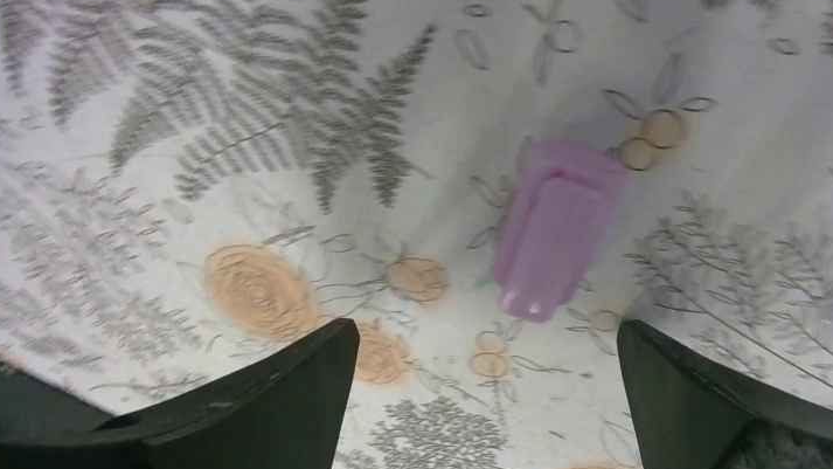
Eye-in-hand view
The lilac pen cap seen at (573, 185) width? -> Probably around 2.5 cm.
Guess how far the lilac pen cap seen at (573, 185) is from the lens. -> The depth is 12.5 cm.
